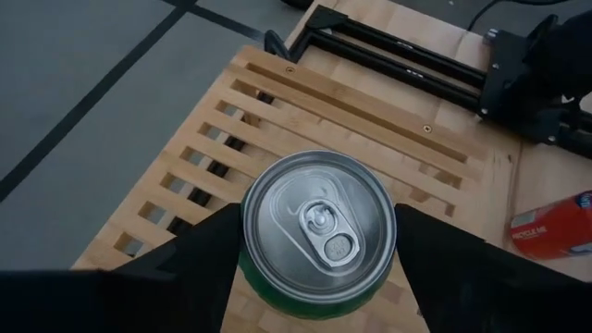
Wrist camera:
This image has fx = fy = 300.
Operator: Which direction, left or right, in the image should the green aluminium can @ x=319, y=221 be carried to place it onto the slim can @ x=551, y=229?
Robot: right
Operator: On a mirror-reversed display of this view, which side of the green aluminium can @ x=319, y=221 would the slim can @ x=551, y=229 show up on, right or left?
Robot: left
